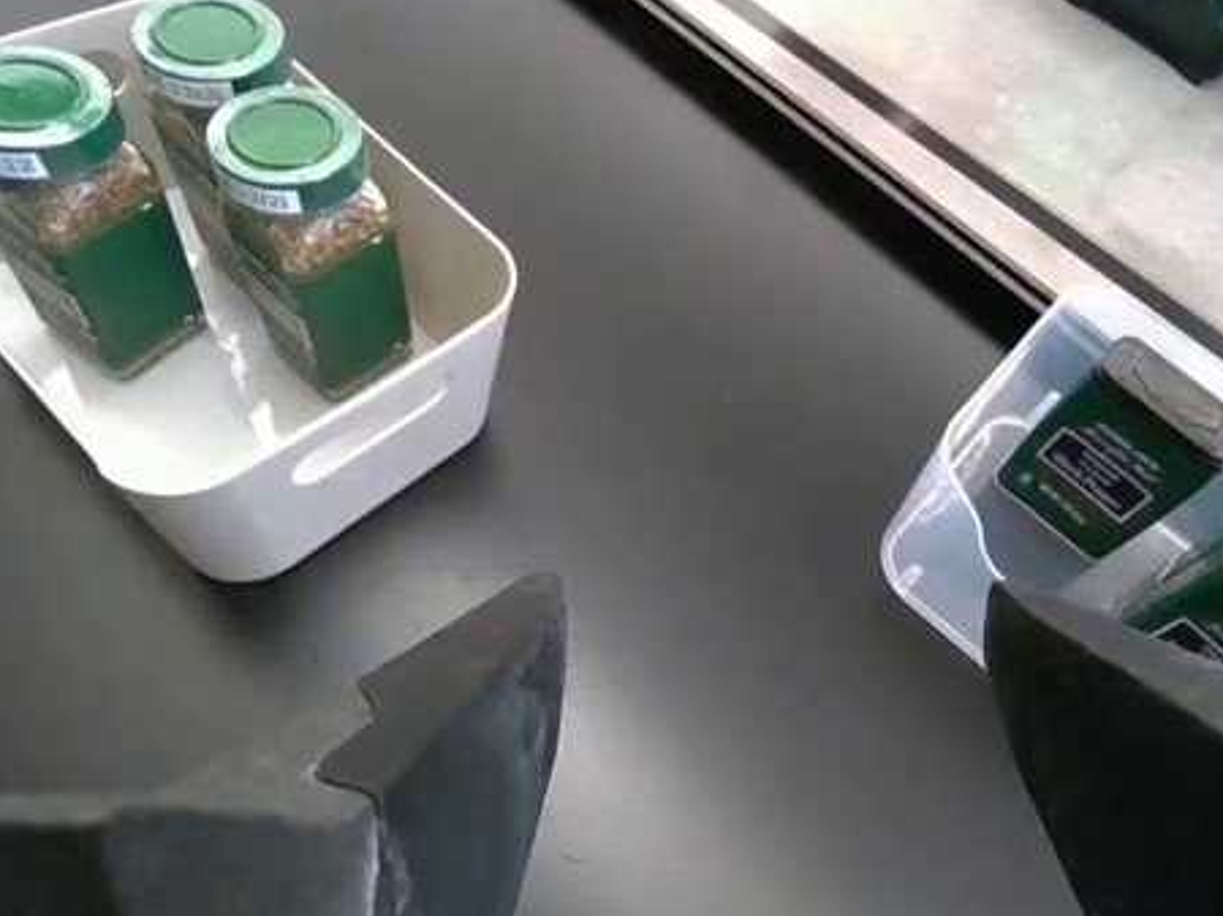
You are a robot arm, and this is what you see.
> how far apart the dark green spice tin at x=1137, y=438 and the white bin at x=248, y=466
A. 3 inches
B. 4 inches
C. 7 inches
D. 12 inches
D
